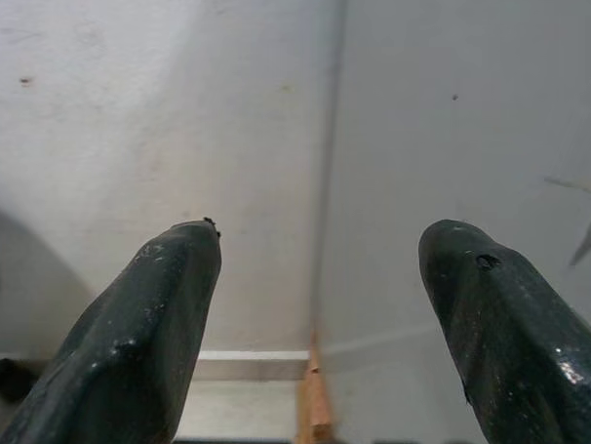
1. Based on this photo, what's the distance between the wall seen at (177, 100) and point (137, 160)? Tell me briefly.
Estimated: 11.6 cm.
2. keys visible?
no
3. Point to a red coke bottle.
I can't answer that: there isn't a red coke bottle in the photo.
